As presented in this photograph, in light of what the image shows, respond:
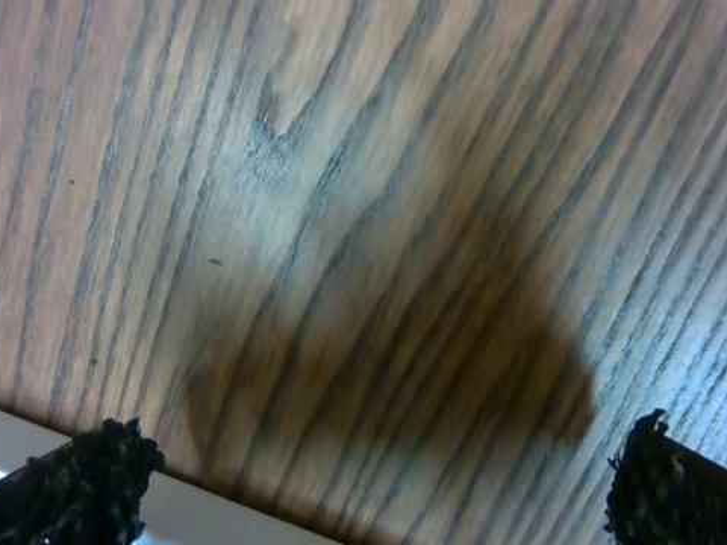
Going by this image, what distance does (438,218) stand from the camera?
10.2 centimetres

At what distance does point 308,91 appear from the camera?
0.331 ft

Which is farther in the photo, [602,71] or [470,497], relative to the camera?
[470,497]

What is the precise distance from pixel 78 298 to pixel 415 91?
0.091 meters

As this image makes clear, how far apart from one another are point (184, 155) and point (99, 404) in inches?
2.61

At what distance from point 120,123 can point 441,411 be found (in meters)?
0.095

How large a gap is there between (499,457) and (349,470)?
0.035 meters

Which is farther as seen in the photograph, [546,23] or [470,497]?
[470,497]

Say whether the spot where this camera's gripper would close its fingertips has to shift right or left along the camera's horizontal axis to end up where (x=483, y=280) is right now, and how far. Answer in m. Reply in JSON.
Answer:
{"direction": "right", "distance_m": 0.022}

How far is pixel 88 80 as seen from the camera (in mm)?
107

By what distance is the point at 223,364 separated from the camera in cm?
11.7

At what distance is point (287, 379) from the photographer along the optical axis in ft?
0.377

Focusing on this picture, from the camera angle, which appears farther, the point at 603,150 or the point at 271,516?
the point at 271,516

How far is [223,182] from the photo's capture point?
0.108 m

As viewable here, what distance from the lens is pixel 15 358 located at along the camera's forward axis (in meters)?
0.125

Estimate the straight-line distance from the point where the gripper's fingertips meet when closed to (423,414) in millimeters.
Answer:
20

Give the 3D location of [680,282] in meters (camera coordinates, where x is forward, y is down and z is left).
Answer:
(0.097, 0.002, -0.065)

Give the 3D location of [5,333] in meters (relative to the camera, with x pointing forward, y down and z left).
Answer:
(0.124, 0.015, 0.088)

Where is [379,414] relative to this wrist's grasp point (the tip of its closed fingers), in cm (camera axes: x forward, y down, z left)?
(1.9, -0.2, 0.0)

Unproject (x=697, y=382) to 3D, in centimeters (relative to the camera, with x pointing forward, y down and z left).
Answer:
(10.1, 2.4, -7.1)

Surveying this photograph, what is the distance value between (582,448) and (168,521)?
94 mm

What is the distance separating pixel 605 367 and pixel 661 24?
0.225 ft

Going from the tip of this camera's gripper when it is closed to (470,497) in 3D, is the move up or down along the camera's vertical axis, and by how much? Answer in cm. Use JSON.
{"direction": "down", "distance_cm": 1.9}

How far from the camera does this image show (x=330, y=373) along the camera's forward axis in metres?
0.113

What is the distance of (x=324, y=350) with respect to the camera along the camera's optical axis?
112mm
